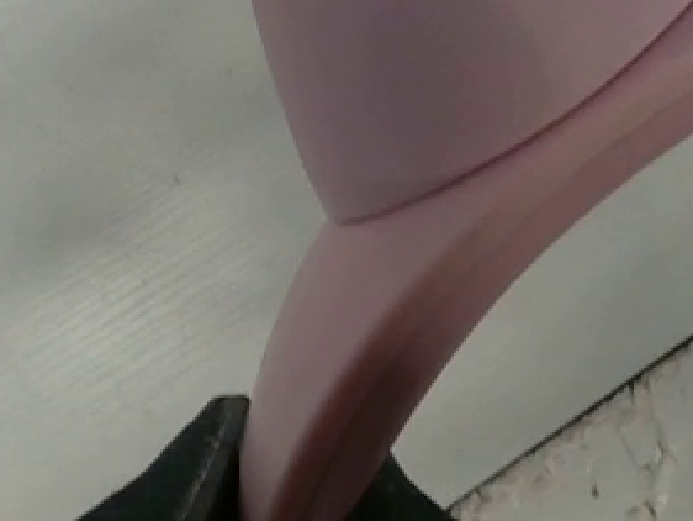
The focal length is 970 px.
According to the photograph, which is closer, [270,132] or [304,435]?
[304,435]

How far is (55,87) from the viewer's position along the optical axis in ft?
1.002

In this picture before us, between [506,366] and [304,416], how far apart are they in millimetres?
294

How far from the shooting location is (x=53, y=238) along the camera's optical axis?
31.5cm

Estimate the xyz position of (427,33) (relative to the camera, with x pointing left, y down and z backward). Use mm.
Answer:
(-8, -23, -98)

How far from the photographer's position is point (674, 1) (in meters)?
0.089

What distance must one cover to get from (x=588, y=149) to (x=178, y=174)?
0.817ft

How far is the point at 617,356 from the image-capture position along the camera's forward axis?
0.402 meters

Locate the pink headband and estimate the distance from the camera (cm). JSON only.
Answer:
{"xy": [536, 25], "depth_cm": 9.2}

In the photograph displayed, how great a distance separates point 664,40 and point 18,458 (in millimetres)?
292

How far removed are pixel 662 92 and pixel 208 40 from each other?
249mm

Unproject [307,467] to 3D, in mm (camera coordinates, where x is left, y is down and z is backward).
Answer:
(4, 22, -99)

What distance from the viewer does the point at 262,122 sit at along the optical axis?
0.330 m

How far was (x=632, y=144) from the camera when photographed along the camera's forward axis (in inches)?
3.49

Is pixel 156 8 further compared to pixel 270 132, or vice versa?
pixel 270 132

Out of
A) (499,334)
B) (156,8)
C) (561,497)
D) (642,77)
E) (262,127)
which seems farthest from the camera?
(561,497)

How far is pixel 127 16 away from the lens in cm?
30.8

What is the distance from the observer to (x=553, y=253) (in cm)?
38.0
